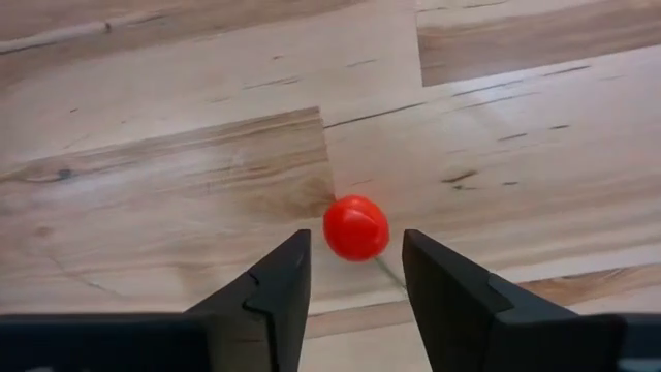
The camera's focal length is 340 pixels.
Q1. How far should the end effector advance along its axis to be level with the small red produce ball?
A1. 1.6 cm

